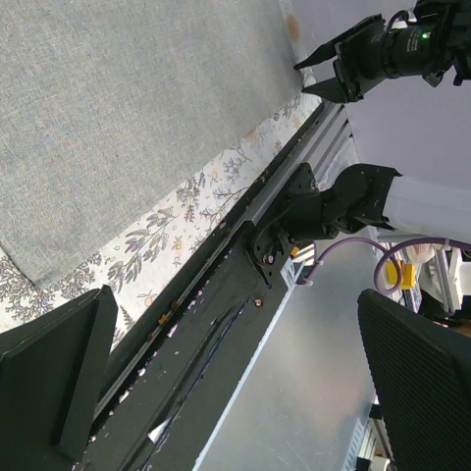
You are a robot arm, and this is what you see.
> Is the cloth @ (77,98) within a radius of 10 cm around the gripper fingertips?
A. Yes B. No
B
